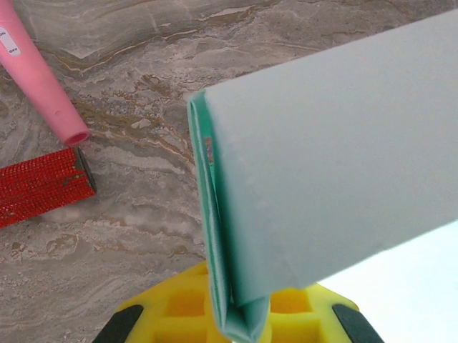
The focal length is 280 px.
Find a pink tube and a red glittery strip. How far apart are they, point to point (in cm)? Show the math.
Pink tube: pixel (40, 78), depth ≈ 21.4 cm
Red glittery strip: pixel (40, 186), depth ≈ 18.2 cm
Difference across the image ≈ 8.4 cm
Depth difference = 21.4 - 18.2 = 3.2 cm
Distance = √(difference across the image² + depth difference²) = √(8.4² + 3.2²) = 9.0 cm
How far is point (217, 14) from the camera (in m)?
0.304
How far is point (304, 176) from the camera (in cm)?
5.1
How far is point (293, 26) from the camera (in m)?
0.324
